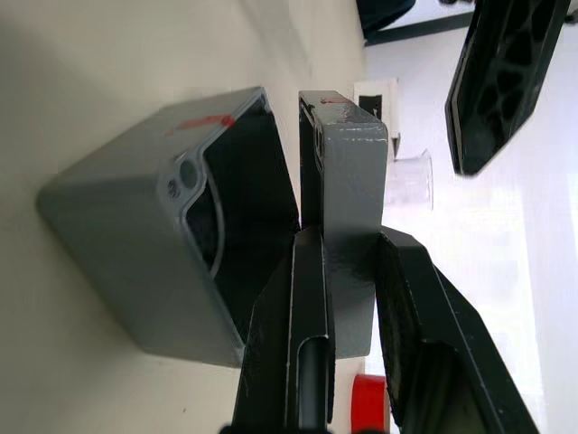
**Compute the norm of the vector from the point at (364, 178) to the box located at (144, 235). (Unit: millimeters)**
~53 millimeters

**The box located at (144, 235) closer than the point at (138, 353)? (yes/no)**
yes

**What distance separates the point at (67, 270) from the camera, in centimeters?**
~9.4 centimeters

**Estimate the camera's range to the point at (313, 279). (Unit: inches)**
~2.8 inches

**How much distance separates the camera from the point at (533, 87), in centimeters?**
~11.3 centimeters

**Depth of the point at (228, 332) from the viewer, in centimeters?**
~9.4 centimeters

